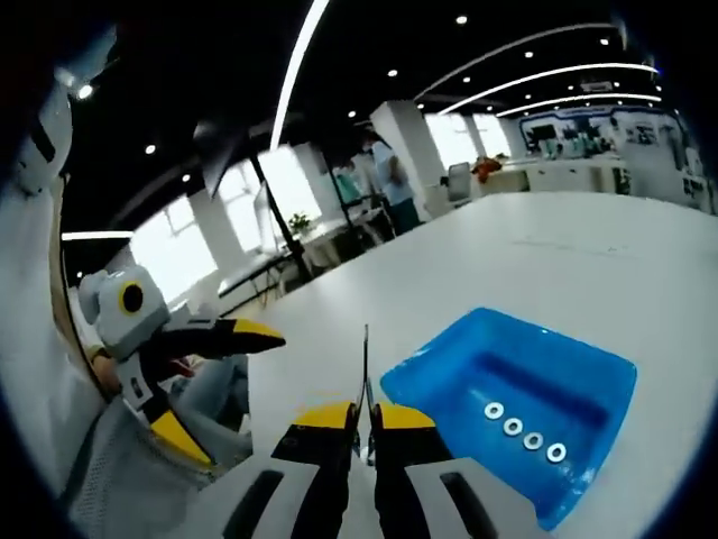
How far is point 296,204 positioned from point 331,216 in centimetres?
64.9

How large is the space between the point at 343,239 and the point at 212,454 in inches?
100.78

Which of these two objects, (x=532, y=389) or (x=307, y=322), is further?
(x=307, y=322)

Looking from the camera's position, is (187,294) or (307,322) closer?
(307,322)

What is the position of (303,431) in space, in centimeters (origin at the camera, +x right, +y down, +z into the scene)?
(-2.0, 5.0, 6.9)

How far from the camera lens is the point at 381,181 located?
185.0 cm

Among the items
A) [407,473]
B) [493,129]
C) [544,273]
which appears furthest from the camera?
[493,129]

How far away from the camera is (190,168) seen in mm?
2657

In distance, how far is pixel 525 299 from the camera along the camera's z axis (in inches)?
10.22

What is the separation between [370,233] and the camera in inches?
88.44

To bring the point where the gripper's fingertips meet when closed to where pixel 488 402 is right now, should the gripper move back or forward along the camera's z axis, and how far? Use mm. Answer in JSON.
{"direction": "forward", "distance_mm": 37}

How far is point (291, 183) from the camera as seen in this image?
368.4 centimetres

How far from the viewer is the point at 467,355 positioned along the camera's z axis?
0.206 metres

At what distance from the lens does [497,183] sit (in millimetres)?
2292

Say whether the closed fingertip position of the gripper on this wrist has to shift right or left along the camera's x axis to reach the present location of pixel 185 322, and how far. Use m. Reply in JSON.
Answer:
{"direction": "left", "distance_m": 0.172}

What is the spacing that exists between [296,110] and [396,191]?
2432 millimetres

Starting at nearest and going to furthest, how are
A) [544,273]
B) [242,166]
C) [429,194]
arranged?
[544,273] < [429,194] < [242,166]

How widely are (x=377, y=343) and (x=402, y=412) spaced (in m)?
0.228

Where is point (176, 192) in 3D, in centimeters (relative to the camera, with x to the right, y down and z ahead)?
(-318.7, -161.7, 291.8)

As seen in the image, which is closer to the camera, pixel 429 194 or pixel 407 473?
pixel 407 473

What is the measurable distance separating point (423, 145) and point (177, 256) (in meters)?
4.604

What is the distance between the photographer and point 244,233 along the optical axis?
355.4cm

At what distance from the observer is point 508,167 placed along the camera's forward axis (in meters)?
2.318

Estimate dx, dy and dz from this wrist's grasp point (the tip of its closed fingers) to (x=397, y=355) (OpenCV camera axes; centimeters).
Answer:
(3.9, 2.2, 15.1)

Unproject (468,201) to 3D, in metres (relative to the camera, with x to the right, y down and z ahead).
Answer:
(0.922, -0.734, 1.812)

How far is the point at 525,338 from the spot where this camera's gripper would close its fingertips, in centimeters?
13.7

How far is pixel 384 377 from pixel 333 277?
50.7 cm
